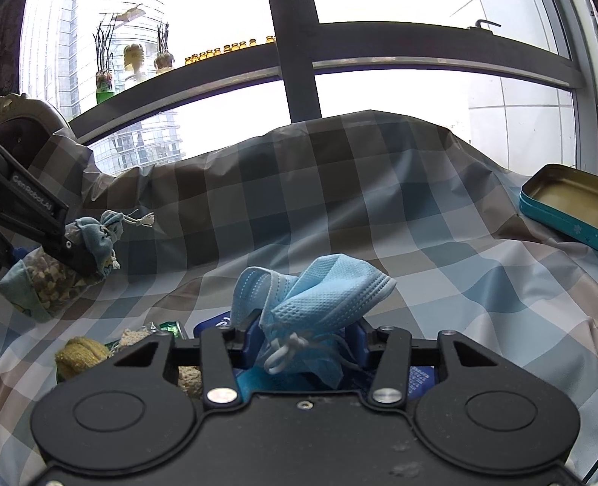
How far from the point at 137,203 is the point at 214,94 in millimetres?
386

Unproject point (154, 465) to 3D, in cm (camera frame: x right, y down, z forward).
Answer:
(-2.6, 3.9, 3.3)

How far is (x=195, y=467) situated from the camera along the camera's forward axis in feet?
0.11

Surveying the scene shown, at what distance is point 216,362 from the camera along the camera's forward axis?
0.234 ft

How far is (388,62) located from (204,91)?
488 mm

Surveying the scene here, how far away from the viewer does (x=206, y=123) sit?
0.69 meters

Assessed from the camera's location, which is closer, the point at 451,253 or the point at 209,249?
the point at 451,253

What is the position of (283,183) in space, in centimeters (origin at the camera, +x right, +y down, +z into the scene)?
(-2.5, -9.6, 44.9)

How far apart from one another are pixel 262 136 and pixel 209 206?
5.98 inches

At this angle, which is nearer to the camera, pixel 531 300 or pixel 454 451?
pixel 454 451

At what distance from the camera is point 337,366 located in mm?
116

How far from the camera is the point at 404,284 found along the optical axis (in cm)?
30.3

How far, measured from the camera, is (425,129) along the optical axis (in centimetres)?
46.0

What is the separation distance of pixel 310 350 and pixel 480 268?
0.26m

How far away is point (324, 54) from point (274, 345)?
66.3cm

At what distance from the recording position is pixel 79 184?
45.5 centimetres

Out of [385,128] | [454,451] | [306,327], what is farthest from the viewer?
[385,128]

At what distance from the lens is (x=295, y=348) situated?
0.11 m

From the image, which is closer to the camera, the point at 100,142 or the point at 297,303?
the point at 297,303

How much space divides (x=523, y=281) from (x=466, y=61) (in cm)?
67.7

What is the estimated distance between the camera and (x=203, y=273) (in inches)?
17.02

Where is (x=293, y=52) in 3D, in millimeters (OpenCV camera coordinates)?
(-16, -413, 511)

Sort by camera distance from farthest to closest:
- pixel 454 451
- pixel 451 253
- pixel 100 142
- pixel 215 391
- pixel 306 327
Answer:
pixel 100 142, pixel 451 253, pixel 306 327, pixel 215 391, pixel 454 451
